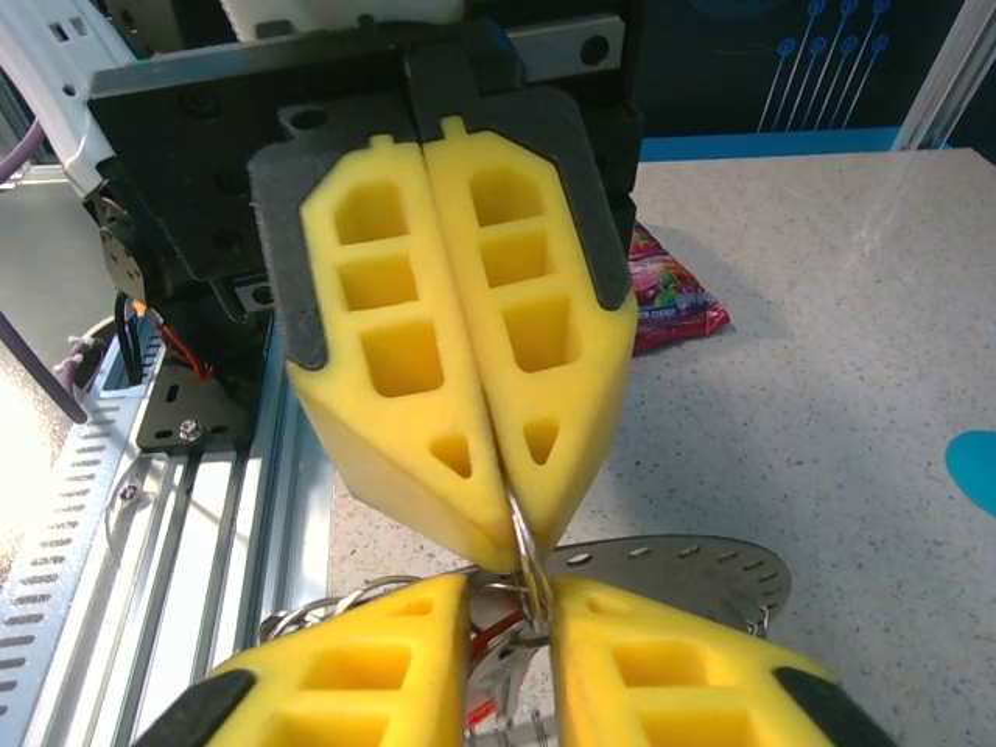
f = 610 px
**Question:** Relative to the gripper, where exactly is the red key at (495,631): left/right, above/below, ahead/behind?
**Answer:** 0.2 cm left; 1.4 cm down; 0.8 cm forward

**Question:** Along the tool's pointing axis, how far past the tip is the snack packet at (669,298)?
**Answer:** 37.1 cm

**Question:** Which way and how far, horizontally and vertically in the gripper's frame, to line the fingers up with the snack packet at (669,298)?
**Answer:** 12.4 cm right; 7.6 cm down

